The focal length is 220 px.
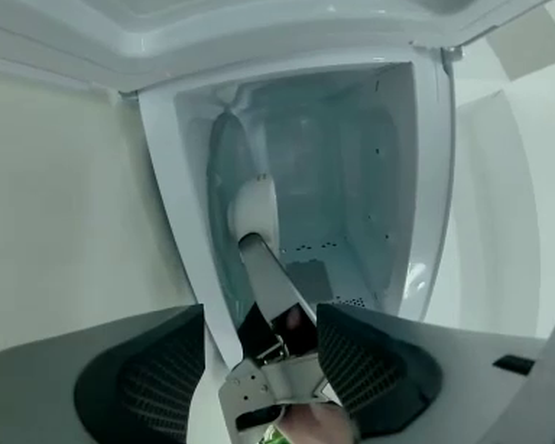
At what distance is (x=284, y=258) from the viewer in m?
0.410

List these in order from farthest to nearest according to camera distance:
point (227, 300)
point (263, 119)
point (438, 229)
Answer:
point (263, 119) > point (227, 300) > point (438, 229)

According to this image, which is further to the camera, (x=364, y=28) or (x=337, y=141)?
(x=337, y=141)

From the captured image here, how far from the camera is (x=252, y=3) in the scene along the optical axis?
6.4 cm

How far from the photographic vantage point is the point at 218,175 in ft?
0.690

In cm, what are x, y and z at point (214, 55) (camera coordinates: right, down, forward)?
(-3.4, -9.0, 9.5)

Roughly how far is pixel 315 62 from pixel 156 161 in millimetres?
132

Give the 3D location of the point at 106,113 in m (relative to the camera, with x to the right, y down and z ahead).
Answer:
(-0.117, -0.071, 0.112)

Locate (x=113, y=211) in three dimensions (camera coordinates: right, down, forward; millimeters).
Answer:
(-110, -4, 125)

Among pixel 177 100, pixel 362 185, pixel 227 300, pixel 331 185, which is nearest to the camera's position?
pixel 177 100

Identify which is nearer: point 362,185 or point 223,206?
point 223,206

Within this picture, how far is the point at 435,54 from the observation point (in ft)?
0.347

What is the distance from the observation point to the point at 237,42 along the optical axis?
86mm

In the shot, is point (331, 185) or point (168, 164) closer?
point (168, 164)

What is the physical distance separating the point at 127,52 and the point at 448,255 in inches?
27.39

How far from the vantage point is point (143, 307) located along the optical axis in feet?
0.487

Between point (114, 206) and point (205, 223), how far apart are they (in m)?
0.071

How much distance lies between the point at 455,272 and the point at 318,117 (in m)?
0.537

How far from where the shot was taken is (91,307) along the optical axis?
0.101m

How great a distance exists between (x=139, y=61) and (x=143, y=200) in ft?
0.354

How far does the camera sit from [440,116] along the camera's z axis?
0.127m

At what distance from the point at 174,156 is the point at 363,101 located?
21.9 centimetres

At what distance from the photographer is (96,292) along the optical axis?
105mm
